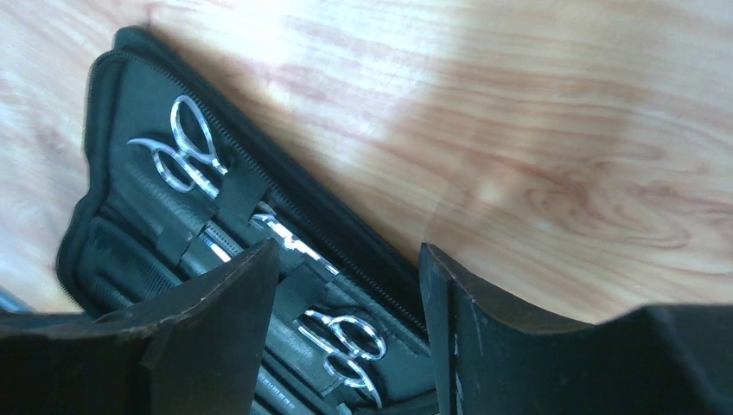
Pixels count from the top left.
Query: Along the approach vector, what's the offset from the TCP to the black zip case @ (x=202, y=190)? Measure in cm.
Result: 3.4 centimetres
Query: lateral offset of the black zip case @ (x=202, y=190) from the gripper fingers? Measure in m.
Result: left: 0.069 metres
